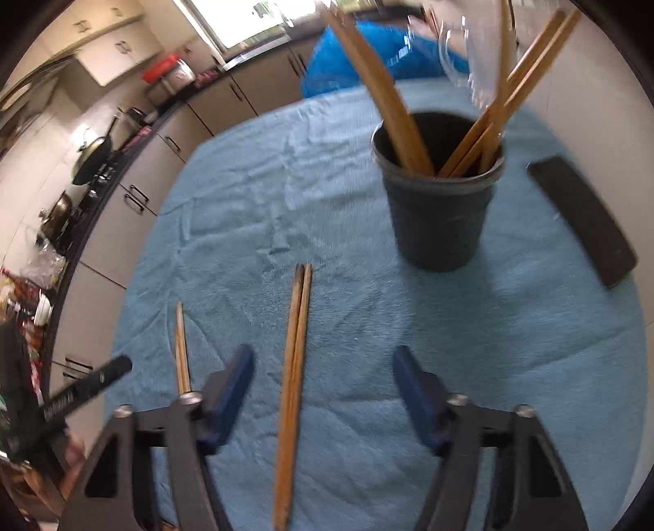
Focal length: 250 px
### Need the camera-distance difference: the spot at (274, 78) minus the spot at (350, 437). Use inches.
33.7

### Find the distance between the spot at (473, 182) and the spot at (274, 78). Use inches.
56.8

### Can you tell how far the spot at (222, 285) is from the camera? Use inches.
10.2

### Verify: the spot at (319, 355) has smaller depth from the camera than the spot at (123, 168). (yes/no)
yes

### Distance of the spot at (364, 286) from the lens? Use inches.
8.0

